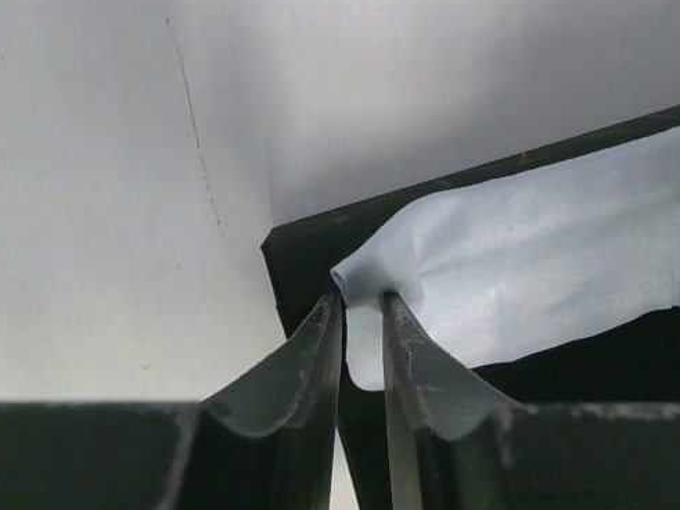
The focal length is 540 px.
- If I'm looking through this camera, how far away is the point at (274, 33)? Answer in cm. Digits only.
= 16.3
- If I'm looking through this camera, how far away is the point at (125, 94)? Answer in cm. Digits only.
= 16.4
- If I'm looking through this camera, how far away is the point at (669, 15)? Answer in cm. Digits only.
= 16.8
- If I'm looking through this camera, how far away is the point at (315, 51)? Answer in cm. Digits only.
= 16.5
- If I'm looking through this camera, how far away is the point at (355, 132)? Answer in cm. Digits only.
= 17.0
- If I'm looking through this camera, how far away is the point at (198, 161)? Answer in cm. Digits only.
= 17.0
